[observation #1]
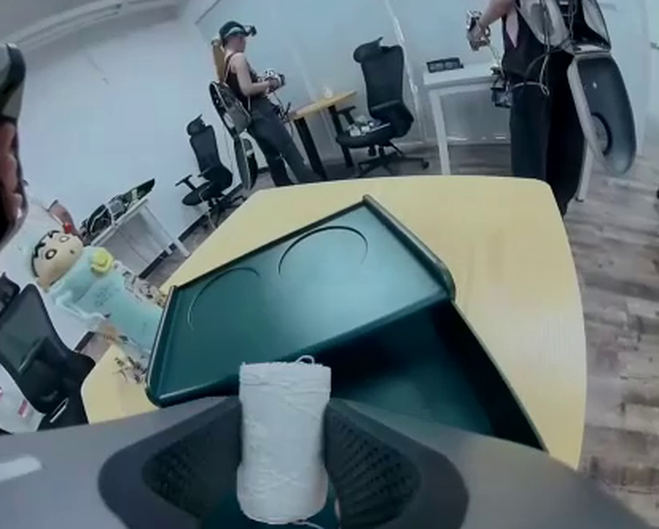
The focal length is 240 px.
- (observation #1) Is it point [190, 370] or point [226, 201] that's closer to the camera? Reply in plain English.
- That's point [190, 370].
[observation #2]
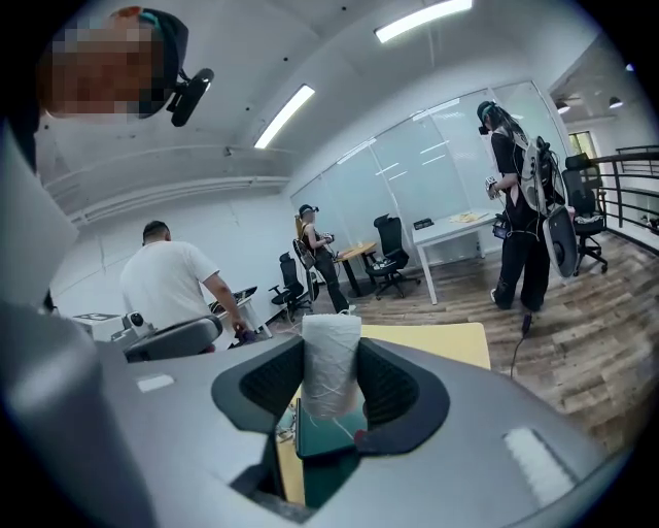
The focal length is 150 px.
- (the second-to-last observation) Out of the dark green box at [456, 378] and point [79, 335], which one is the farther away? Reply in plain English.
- That would be point [79, 335].
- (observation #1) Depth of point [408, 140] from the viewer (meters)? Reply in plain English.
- Roughly 2.35 m.
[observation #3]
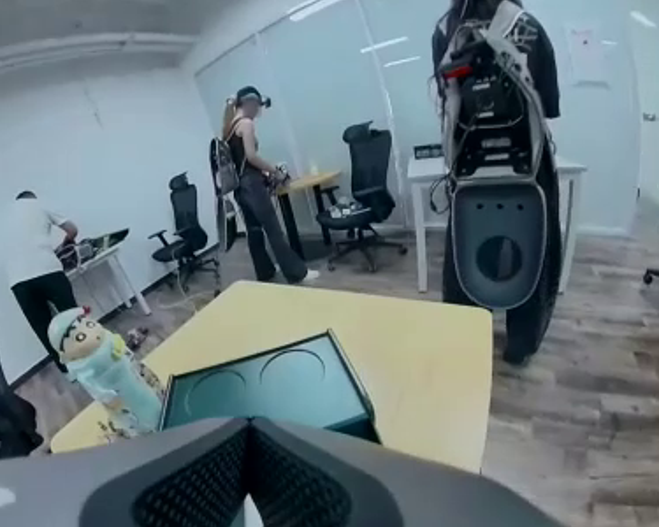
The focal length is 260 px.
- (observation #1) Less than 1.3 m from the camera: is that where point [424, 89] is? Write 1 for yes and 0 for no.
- 0
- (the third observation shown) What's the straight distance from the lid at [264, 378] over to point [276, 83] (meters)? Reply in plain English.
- About 2.94 m apart.
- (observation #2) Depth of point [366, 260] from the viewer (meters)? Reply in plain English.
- Depth: 2.55 m.
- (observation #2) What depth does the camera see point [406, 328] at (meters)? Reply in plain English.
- It's about 0.46 m away.
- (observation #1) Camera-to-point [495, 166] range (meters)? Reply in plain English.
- I'd say 1.67 m.
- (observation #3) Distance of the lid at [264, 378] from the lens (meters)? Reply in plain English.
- 0.30 m from the camera.
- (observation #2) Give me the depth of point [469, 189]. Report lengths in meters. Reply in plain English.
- 1.61 m or so.
